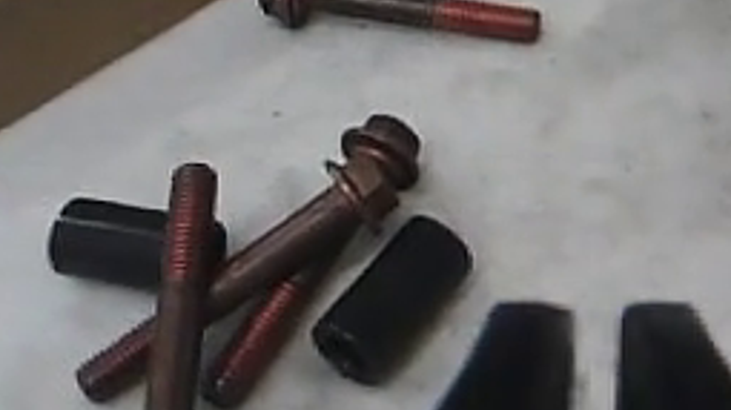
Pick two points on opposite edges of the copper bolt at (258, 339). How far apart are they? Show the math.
Real size ≈ 3.5 cm
Edges: (213, 403), (315, 260)
Apparent size = √((315 − 213)² + (403 − 260)²) = 176 px
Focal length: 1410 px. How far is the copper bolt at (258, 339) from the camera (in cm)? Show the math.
Depth = focal length × real size ÷ apparent size = 1410 × 3.5 ÷ 176 = 28.0 cm
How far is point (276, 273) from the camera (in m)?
0.30
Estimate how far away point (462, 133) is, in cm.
34.3
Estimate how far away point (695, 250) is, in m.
0.31
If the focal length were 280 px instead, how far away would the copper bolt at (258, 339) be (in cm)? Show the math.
Depth = focal length × real size ÷ apparent size = 280 × 3.5 ÷ 176 = 5.6 cm
